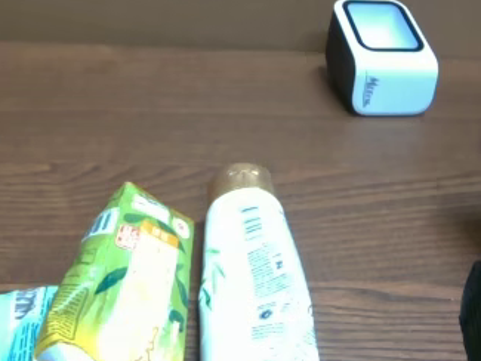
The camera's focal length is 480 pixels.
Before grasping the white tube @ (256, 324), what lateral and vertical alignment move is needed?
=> Right by 2.8 cm / down by 12.3 cm.
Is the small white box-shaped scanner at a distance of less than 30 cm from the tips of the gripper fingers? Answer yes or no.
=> No.
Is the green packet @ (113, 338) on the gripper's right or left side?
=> Left.
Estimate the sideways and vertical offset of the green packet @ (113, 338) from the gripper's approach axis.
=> Left by 4.0 cm / down by 11.7 cm.
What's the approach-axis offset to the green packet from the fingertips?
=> Approx. 8.4 cm.
